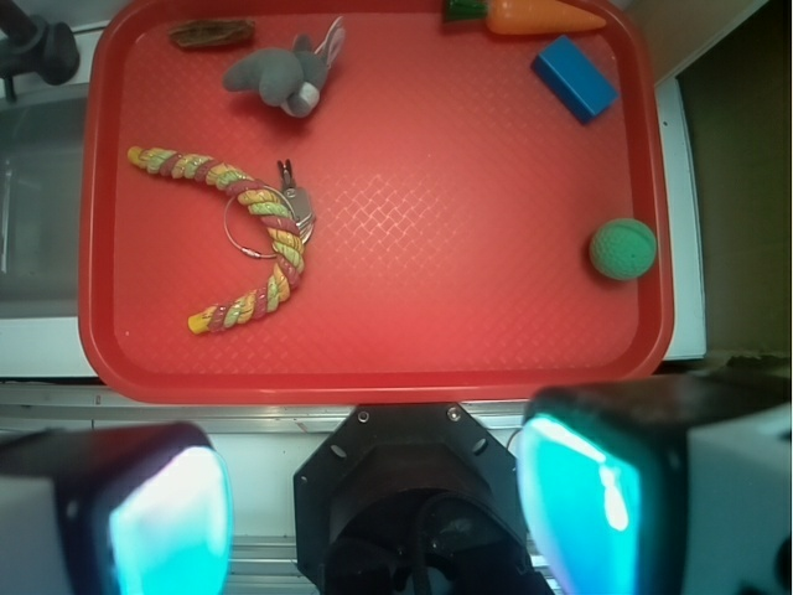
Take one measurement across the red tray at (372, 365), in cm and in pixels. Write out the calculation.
Physical span ≈ 42.1 cm
Opposite edges: (83, 202), (664, 202)
Apparent span = 664 − 83 = 581 px
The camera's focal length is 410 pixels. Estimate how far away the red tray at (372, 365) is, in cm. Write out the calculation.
Depth = focal length × physical span / apparent span = 410 × 42.1 / 581 = 29.7 cm
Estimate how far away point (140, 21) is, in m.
0.292
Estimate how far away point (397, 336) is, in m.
0.293
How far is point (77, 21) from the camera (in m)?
0.300
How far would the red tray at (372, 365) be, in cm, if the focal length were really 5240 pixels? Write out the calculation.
Depth = focal length × physical span / apparent span = 5240 × 42.1 / 581 = 379.7 cm
